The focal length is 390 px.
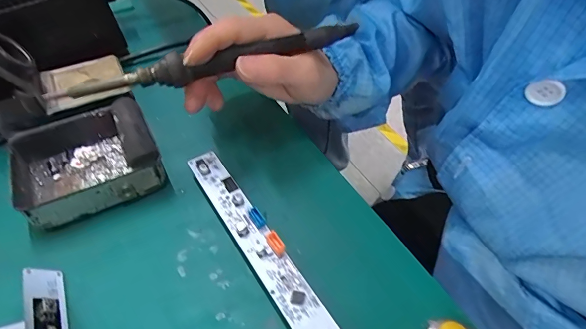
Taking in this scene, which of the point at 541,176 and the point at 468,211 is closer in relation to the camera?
the point at 541,176

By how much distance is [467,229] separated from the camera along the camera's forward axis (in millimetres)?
365

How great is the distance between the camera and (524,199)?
0.279m

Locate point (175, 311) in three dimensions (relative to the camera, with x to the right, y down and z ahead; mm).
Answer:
(-67, 84, 225)

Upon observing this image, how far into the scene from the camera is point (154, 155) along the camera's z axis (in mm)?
267

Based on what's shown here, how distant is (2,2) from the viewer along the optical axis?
32.8 cm

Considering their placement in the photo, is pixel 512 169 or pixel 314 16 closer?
pixel 512 169

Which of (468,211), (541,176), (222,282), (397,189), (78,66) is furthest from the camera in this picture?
(397,189)

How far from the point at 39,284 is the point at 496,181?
311 millimetres

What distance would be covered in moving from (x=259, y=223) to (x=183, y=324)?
72 millimetres

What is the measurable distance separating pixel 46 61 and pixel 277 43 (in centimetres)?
28.8

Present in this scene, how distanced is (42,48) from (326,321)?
1.252 feet

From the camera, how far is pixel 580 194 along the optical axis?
0.814 feet

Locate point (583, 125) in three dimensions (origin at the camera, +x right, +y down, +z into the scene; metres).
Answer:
(0.169, -0.023, 0.228)

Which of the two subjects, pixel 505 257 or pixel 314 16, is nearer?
pixel 505 257

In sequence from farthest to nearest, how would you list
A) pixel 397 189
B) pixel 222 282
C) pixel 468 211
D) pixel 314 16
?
pixel 314 16, pixel 397 189, pixel 468 211, pixel 222 282

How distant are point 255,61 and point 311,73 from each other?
0.149 feet

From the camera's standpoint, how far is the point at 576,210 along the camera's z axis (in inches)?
9.70

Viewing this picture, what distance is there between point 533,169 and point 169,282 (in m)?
0.252

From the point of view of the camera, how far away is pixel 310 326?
0.208m

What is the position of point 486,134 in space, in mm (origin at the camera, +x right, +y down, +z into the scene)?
(139, -21, 282)

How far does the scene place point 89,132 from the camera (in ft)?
1.011

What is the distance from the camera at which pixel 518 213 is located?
0.921ft
